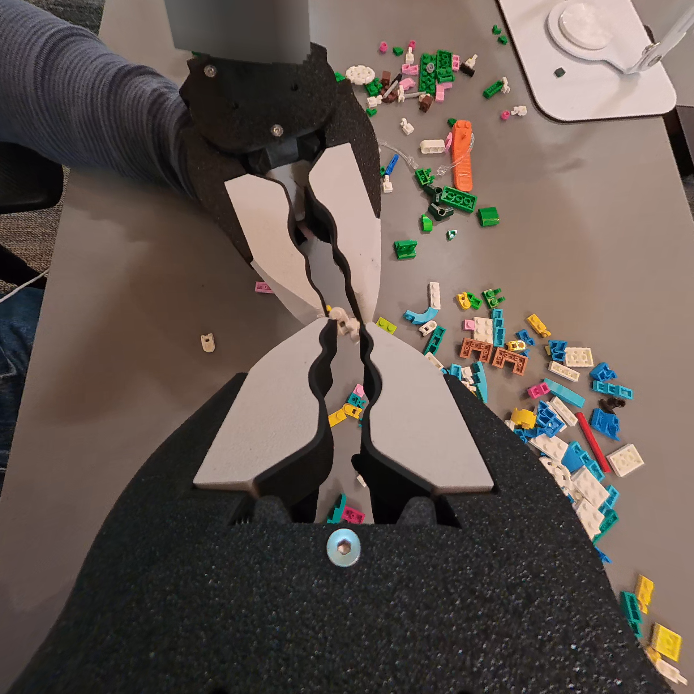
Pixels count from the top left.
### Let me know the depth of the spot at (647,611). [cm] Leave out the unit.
20.5

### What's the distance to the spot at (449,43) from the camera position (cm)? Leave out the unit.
31.2

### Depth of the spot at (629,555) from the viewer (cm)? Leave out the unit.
21.7

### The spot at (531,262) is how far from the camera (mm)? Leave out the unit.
264

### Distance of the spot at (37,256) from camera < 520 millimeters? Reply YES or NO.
NO

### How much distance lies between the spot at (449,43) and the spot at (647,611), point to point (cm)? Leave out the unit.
53.1

